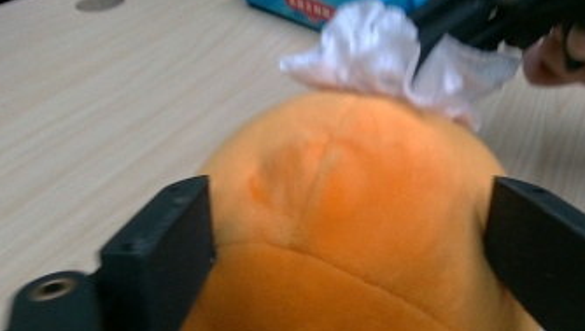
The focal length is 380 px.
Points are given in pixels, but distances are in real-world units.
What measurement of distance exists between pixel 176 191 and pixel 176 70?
25.7 cm

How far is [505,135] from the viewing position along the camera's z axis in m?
0.248

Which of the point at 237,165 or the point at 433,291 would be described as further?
the point at 237,165

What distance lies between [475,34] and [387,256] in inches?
3.62

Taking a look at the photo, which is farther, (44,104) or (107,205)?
(44,104)

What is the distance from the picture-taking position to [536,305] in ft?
0.244

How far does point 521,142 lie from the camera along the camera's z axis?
0.797 ft

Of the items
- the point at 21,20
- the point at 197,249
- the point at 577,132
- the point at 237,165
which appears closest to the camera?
the point at 197,249

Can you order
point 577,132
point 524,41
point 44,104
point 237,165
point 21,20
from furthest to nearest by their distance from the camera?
point 21,20, point 44,104, point 577,132, point 524,41, point 237,165

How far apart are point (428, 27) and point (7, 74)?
1.116 feet

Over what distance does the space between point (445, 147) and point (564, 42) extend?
0.085 m

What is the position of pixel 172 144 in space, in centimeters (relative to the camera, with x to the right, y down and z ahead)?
(-7.9, -1.4, 25.7)

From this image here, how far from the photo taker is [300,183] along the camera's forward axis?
9.8 centimetres

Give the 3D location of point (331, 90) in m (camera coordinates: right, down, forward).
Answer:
(0.015, -0.028, 0.141)

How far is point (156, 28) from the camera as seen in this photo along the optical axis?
375 mm

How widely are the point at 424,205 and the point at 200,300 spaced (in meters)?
0.060

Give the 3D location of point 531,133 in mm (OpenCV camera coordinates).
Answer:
(163, -22, 249)

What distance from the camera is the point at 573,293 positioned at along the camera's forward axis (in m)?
0.065

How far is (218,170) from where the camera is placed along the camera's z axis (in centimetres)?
11.5

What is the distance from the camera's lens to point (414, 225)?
0.091 metres

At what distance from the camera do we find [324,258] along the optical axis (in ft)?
0.289

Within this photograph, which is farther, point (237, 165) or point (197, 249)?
point (237, 165)
